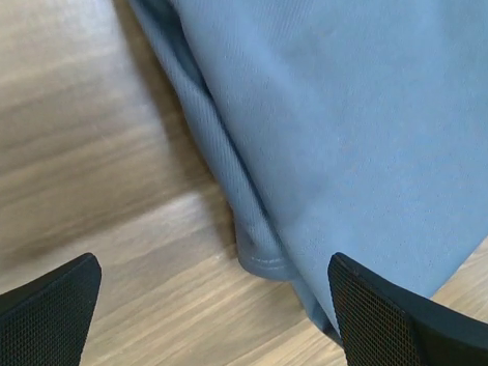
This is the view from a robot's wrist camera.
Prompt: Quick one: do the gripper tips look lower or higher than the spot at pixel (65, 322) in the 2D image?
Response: Higher.

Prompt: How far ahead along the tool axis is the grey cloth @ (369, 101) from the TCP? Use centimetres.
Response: 7.2 cm.

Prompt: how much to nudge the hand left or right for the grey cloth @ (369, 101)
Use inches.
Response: Right: 2.7 in.

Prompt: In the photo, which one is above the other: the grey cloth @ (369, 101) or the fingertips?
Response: The grey cloth @ (369, 101).

